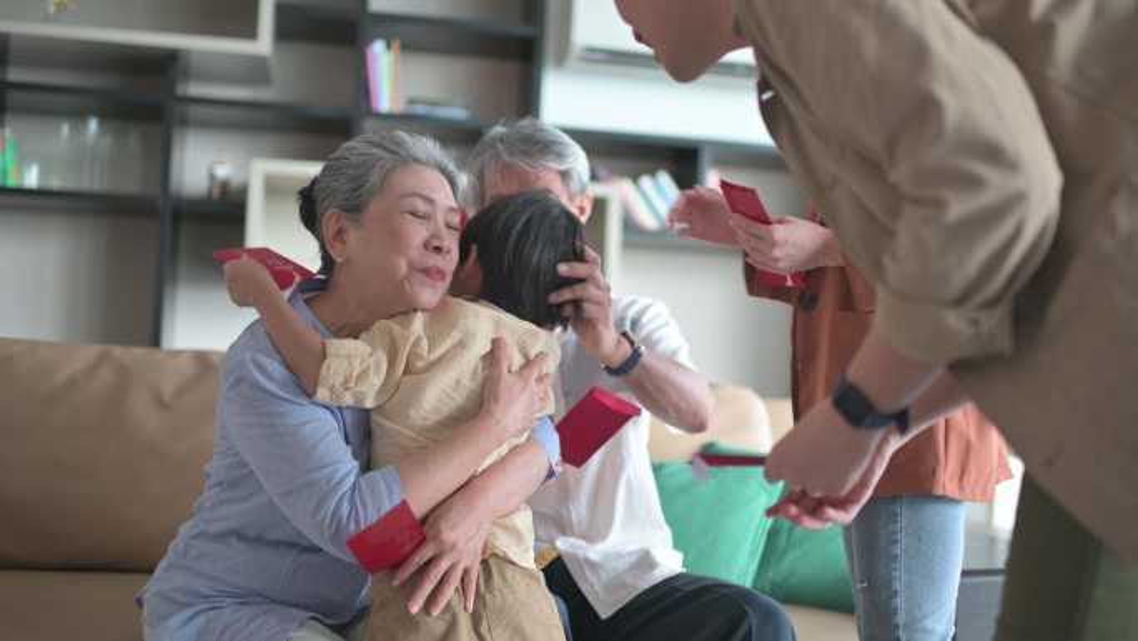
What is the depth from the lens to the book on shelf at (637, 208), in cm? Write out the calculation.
Opposite edges: (616, 178), (653, 232)
Actual size across the line of sight ≈ 23.0 cm
Apparent size = sqrt((653 - 616)^2 + (232 - 178)^2) = 65 px
Focal length ≈ 1220 px
Distance from the camera = focal length * actual size / apparent size = 1220 * 23.0 / 65 = 431.7 cm
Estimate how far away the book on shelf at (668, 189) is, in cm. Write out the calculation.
Opposite edges: (657, 170), (674, 205)
Actual size across the line of sight ≈ 13.9 cm
Apparent size = sqrt((674 - 657)^2 + (205 - 170)^2) = 39 px
Distance from the camera = focal length * actual size / apparent size = 1220 * 13.9 / 39 = 434.8 cm
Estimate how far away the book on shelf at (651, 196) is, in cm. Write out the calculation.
Opposite edges: (638, 177), (665, 224)
Actual size across the line of sight ≈ 19.2 cm
Apparent size = sqrt((665 - 638)^2 + (224 - 177)^2) = 54 px
Distance from the camera = focal length * actual size / apparent size = 1220 * 19.2 / 54 = 433.8 cm
